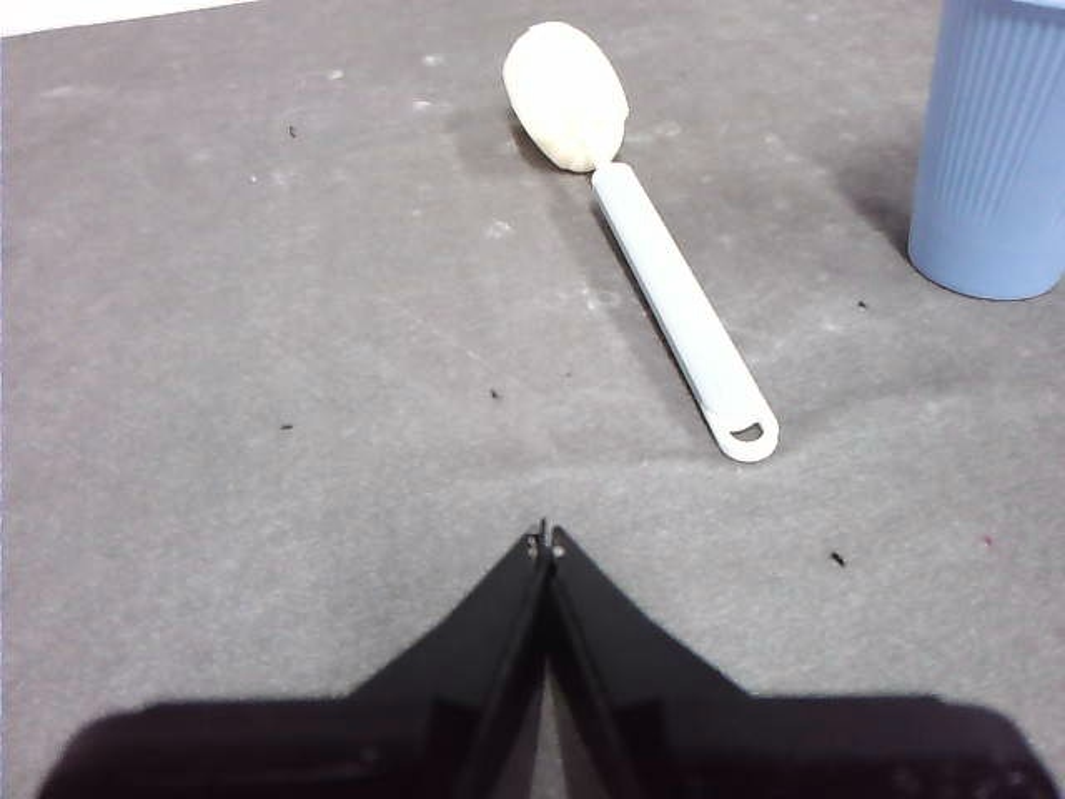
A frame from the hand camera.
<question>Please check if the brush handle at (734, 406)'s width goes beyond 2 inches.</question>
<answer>no</answer>
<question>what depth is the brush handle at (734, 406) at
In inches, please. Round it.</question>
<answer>9</answer>
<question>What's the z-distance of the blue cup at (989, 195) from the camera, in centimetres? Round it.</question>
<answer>26</answer>
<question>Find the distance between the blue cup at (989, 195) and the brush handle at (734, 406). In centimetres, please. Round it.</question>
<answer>12</answer>
